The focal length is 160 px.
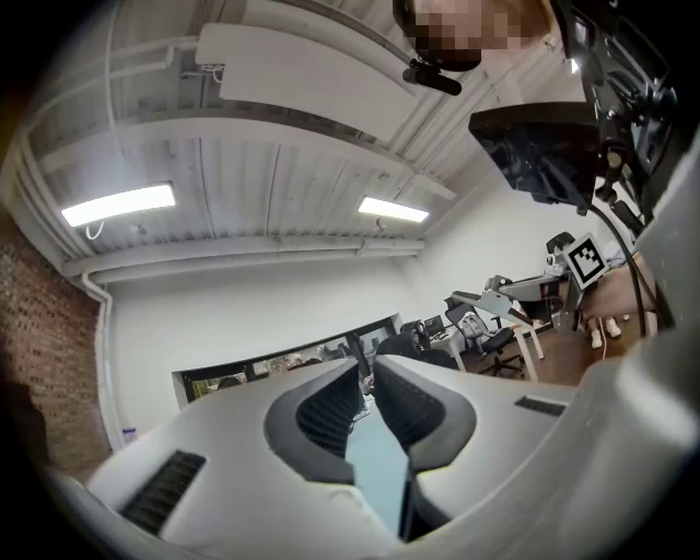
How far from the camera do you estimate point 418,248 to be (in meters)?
2.896

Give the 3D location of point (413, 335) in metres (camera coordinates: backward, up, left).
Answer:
(-0.724, -0.272, -0.285)

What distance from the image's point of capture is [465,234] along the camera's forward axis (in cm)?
235.0

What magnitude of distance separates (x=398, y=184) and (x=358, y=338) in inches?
92.06

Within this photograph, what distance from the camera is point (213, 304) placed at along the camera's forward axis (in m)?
1.640

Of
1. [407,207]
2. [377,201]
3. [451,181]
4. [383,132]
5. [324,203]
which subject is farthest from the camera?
[451,181]

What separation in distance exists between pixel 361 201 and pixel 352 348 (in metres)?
2.013

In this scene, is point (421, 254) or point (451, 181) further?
point (421, 254)

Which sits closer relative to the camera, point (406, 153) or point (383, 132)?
point (383, 132)

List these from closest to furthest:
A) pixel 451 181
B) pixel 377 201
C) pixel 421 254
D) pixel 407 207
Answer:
1. pixel 377 201
2. pixel 407 207
3. pixel 451 181
4. pixel 421 254

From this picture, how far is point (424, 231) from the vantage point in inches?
113.10

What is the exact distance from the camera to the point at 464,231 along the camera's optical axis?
235.9cm

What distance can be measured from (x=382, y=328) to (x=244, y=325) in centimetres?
208.6

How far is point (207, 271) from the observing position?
1743 millimetres

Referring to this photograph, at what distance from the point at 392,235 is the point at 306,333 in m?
2.337

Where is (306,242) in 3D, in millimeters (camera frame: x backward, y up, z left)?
(-1830, 404, 533)

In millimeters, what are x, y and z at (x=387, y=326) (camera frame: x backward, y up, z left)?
(-2795, -866, -605)

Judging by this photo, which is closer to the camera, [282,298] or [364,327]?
[282,298]

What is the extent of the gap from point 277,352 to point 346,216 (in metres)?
2.066

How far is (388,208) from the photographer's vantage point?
1.650 metres

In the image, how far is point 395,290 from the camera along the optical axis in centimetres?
299.3

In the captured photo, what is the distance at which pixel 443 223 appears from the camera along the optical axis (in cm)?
262.2

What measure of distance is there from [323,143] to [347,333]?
7.498 feet
